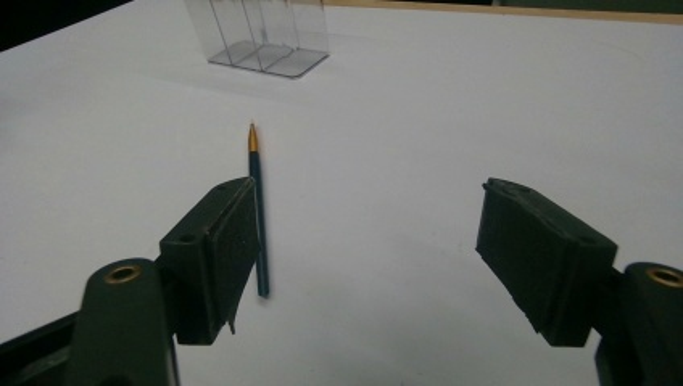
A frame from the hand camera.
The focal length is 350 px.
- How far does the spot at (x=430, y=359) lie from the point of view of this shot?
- 135 millimetres.
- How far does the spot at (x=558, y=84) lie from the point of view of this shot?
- 267 millimetres.
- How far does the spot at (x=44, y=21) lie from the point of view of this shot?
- 654 millimetres.
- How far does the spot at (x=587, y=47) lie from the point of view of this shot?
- 304 millimetres.
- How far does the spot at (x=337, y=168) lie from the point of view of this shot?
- 224 millimetres.
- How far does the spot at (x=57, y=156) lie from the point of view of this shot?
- 272 millimetres.
